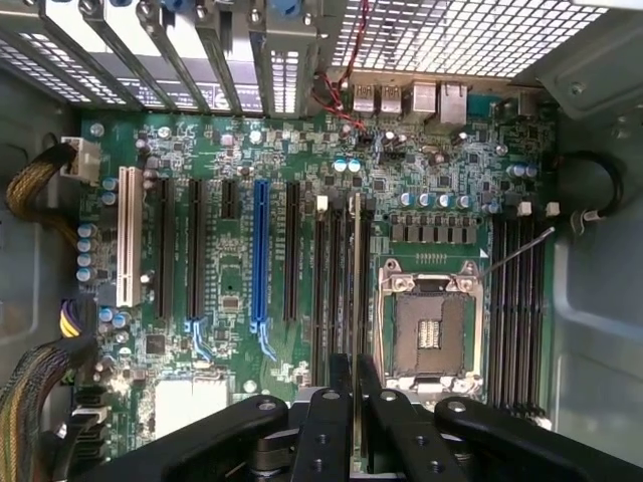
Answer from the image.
### Is the spot at <572, 33> more than 12 cm from where the picture was taken?
Yes

### I'd like to know the distance between the CPU socket located at <427, 325> and the spot at <586, 72>. Report lengths in cm. If something is missing from the image, reply 'missing'.
Approximately 17.1 cm

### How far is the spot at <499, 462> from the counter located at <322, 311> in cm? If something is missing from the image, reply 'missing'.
missing

